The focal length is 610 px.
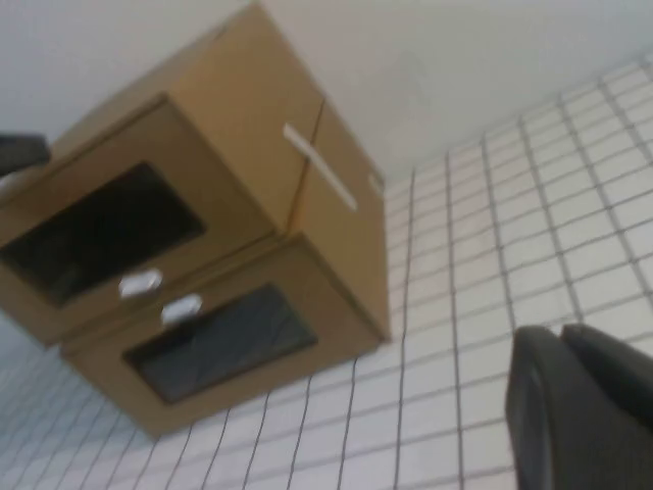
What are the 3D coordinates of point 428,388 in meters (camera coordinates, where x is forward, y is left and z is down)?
(0.457, -0.081, 0.101)

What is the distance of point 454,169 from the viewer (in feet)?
2.292

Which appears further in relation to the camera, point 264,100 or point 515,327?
point 264,100

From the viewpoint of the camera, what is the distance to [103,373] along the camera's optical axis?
58.6 cm

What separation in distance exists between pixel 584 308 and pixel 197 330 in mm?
309

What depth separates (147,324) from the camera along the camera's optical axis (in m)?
0.538

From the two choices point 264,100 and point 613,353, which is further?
point 264,100

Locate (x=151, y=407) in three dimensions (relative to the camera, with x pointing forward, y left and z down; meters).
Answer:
(0.607, 0.163, 0.153)

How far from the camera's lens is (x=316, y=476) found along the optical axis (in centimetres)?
45.5

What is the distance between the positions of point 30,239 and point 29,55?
0.340 meters

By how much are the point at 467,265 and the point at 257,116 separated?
0.224 metres

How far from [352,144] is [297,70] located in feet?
0.360

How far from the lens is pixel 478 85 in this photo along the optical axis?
699 millimetres

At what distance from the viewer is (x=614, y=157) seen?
548 mm

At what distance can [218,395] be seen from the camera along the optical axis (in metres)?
0.584

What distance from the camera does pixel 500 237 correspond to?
1.809 ft

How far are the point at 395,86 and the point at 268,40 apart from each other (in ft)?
0.521

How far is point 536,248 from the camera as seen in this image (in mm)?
511

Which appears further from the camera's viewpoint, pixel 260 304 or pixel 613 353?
pixel 260 304

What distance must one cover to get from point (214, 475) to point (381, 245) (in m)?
0.271

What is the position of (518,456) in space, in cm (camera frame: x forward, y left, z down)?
(11.0, -3.5, 3.6)

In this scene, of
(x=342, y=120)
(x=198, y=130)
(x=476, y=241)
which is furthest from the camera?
(x=342, y=120)

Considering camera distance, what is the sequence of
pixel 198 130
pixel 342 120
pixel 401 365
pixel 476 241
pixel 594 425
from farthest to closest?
pixel 342 120 > pixel 476 241 > pixel 401 365 > pixel 198 130 > pixel 594 425
